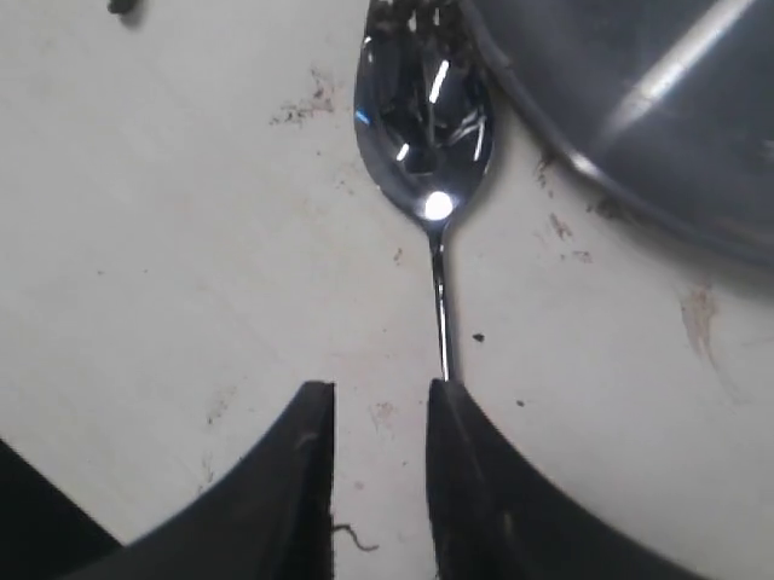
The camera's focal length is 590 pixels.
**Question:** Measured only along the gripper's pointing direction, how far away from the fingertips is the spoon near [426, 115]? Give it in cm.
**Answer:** ~6.8 centimeters

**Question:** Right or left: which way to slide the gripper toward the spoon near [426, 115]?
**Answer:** right

